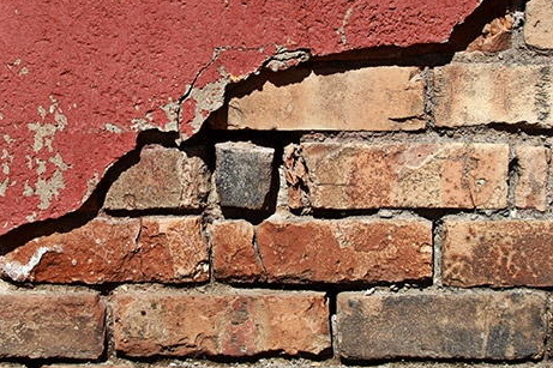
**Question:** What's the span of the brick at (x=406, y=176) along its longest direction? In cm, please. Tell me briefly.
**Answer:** Best guess, 22.3 centimeters.

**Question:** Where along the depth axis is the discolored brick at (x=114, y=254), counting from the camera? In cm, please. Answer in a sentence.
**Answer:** It's roughly 105.1 centimeters from the lens.

